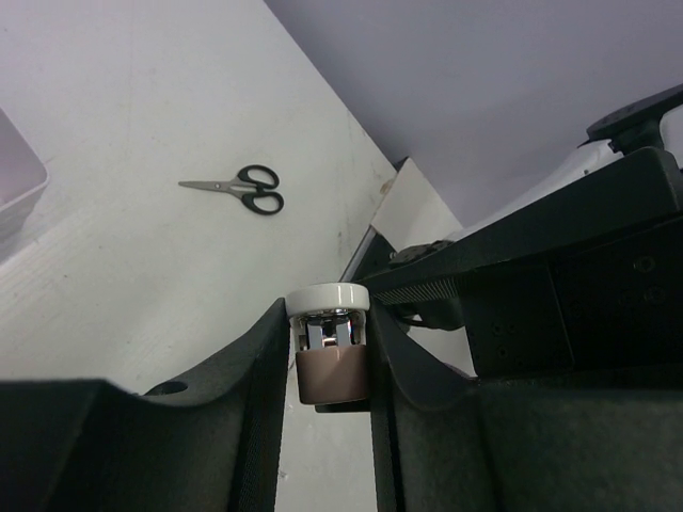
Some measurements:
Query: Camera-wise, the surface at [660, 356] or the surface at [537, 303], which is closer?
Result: Closer: the surface at [660, 356]
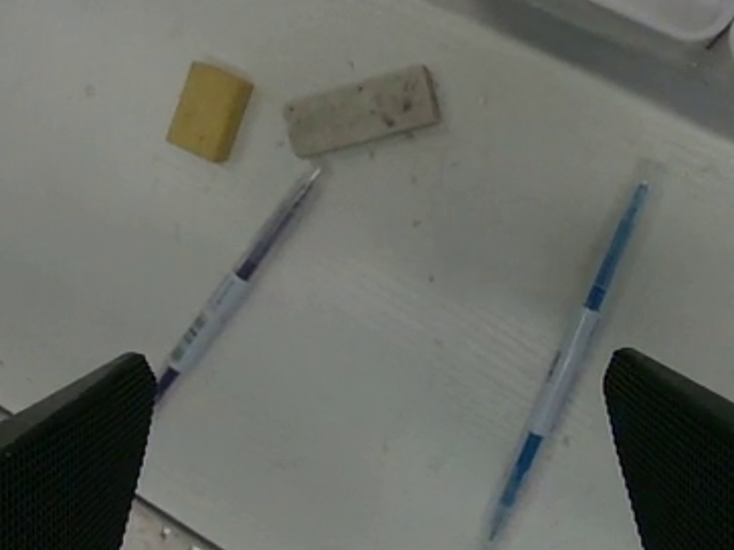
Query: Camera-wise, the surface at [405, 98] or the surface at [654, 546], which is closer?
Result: Closer: the surface at [654, 546]
